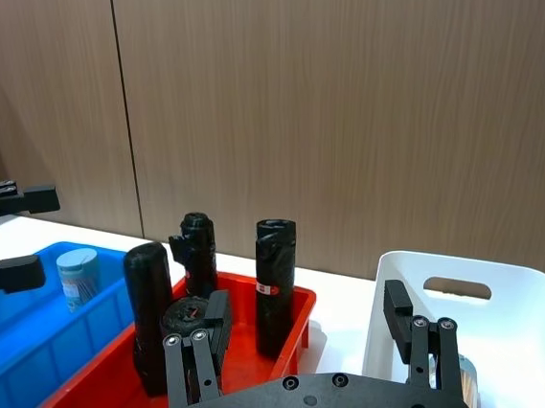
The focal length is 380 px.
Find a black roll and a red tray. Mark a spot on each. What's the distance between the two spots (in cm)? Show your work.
Black roll: pixel (276, 235), depth ≈ 41.3 cm
Red tray: pixel (107, 383), depth ≈ 36.2 cm
Offset in the image plane ≈ 21.1 cm
Depth offset = 41.3 − 36.2 = 5.1 cm
Total distance = √(offset in the image plane² + depth offset²) = √(21.1² + 5.1²) = 21.7 cm
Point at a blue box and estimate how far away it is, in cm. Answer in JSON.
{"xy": [44, 341], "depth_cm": 37.6}
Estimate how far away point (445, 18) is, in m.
0.465
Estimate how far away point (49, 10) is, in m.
0.634
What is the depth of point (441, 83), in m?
0.490
